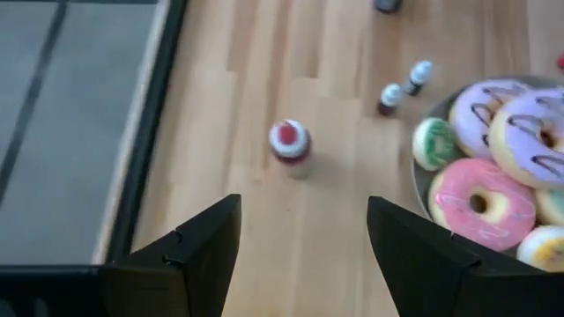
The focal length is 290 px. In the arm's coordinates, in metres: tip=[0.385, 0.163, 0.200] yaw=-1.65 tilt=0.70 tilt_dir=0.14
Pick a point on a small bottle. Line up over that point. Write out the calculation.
Small bottle: at (288, 135)
Going straight down, the gripper lands at: (329, 240)
Error right in the image ≈ -0.021 m
Error up in the image ≈ 0.069 m
Image right, in the arm's axes = (cos(yaw), sin(yaw)) = (cos(-1.65), sin(-1.65)) = (-0.079, -0.997)
Image up, in the arm's axes = (-sin(yaw), cos(yaw)) = (0.997, -0.079)
Move = error right × image right + error up × image up = -0.021 × (-0.079, -0.997) + 0.069 × (0.997, -0.079) = (0.070, 0.015) m
Goal = tip + move = (0.385, 0.163) + (0.070, 0.015) = (0.455, 0.178) m
Length of the move = √(0.070² + 0.015²) = 0.072 m
Lined up already (within 0.02 m)? 0.072 ≥ 0.02, so no
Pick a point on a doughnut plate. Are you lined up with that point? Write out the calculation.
Doughnut plate: at (424, 176)
Going straight down, the gripper lands at: (329, 240)
Error right in the image ≈ 0.093 m
Error up in the image ≈ 0.056 m
Image right, in the arm's axes = (cos(yaw), sin(yaw)) = (cos(-1.65), sin(-1.65)) = (-0.079, -0.997)
Image up, in the arm's axes = (-sin(yaw), cos(yaw)) = (0.997, -0.079)
Move = error right × image right + error up × image up = 0.093 × (-0.079, -0.997) + 0.056 × (0.997, -0.079) = (0.048, -0.097) m
Goal = tip + move = (0.385, 0.163) + (0.048, -0.097) = (0.433, 0.066) m
Length of the move = √(0.048² + (-0.097)²) = 0.108 m
Lined up (within 0.02 m)? 0.108 ≥ 0.02, so no
